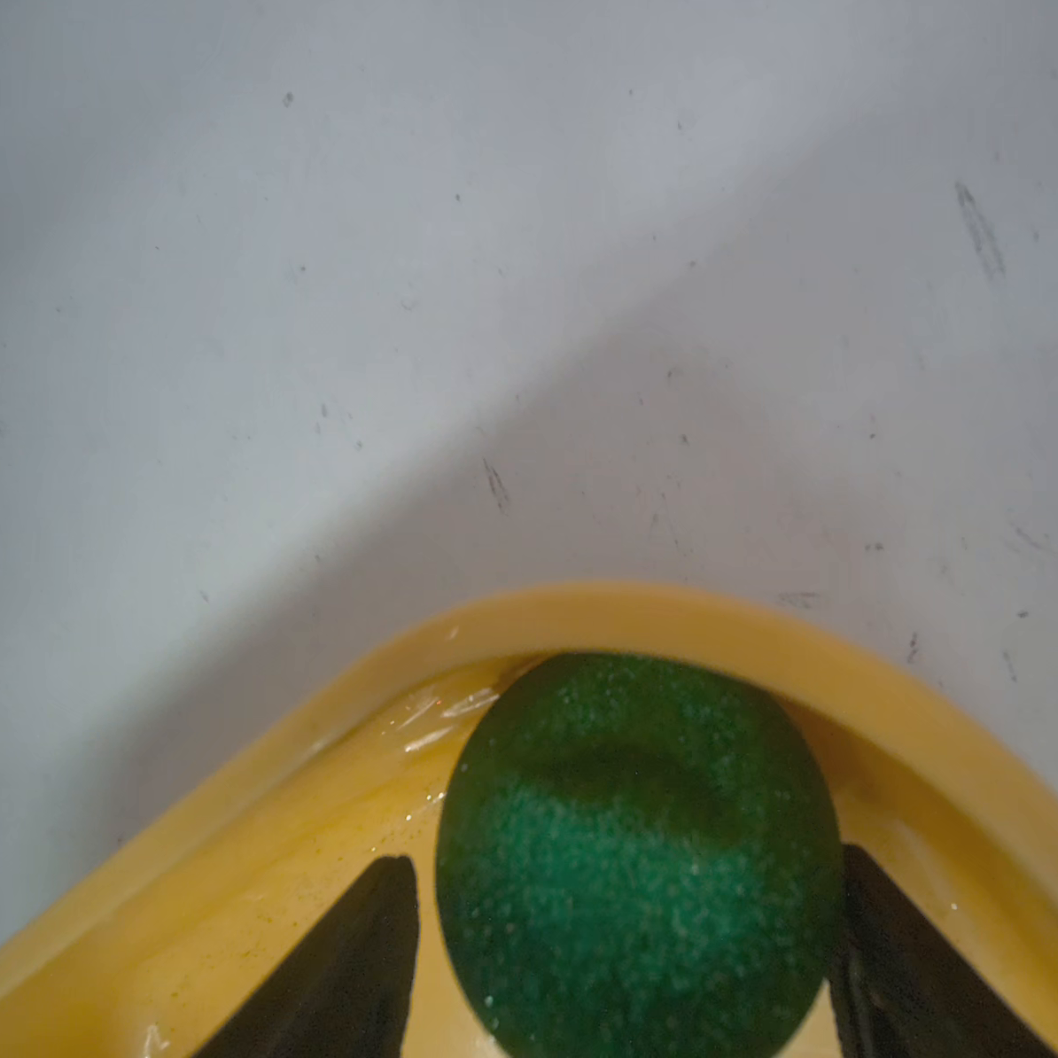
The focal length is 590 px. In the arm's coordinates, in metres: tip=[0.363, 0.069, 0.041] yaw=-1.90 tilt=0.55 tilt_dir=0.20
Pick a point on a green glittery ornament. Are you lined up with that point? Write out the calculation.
Green glittery ornament: at (639, 852)
Spot straight below the gripper: (571, 883)
Gap right in the image ~ 0.016 m
Gap up in the image ~ 0.018 m
Image right, in the arm's axes = (cos(yaw), sin(yaw)) = (cos(-1.90), sin(-1.90)) = (-0.323, -0.946)
Image up, in the arm's axes = (-sin(yaw), cos(yaw)) = (0.946, -0.323)
Move = gap right * image right + gap up * image up = 0.016 * (-0.323, -0.946) + 0.018 * (0.946, -0.323) = (0.012, -0.021) m
New position = tip + move = (0.363, 0.069) + (0.012, -0.021) = (0.375, 0.048) m
Distance to move = sqrt(0.012**2 + (-0.021)**2) = 0.024 m
Lined up (within 0.02 m)? 0.024 >= 0.02, so no
